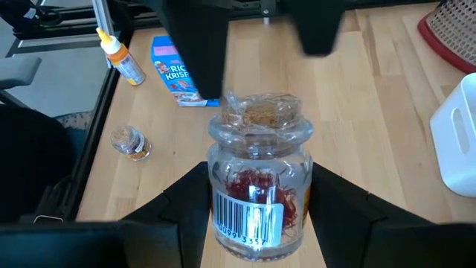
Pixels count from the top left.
Question: How wide is the small bottle at (114, 48), so I know how far to open the claw, in inches?
Answer: Roughly 1.3in.

Question: Which sits further from the lens, the white bin or the small bottle at (114, 48)?
Answer: The small bottle, I'd say.

Question: Estimate the real-world distance between the white bin at (451, 121) and the small bottle at (114, 48). (Unit: inches)
Answer: Looks like 19.4in.

